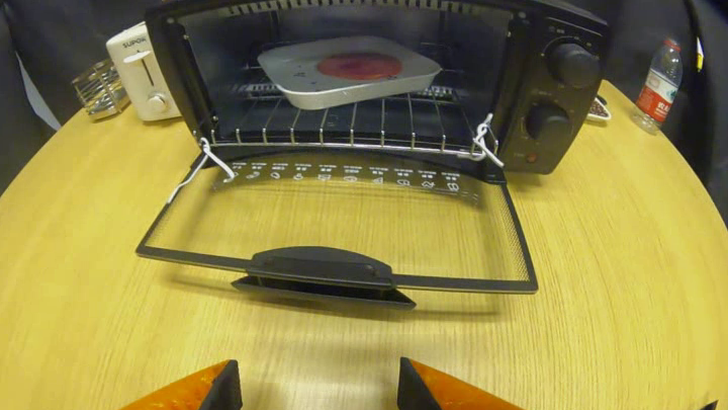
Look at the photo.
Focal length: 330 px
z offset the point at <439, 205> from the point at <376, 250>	36 mm.
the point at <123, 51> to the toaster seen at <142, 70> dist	41 mm.
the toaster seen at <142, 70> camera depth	292 mm.
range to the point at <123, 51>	261 mm.
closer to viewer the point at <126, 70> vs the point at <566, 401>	The point at <566, 401>.
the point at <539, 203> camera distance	279 mm.
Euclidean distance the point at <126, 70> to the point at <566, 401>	560 mm.
